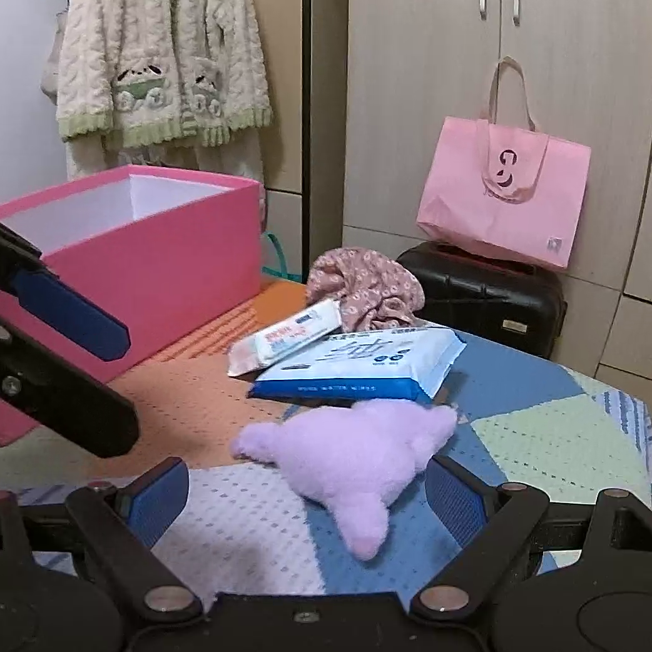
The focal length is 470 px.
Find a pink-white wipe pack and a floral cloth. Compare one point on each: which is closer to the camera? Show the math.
Pink-white wipe pack: pixel (288, 338), depth: about 32.1 cm
Floral cloth: pixel (366, 288), depth: about 36.8 cm
Depths: 32.1 < 36.8
Closer to the camera: pink-white wipe pack
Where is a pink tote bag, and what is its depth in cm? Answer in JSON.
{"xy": [501, 201], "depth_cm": 80.7}
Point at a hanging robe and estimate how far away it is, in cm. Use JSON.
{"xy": [163, 44], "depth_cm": 86.3}
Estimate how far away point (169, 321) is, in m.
0.361
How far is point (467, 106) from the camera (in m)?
0.853
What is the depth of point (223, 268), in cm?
39.3
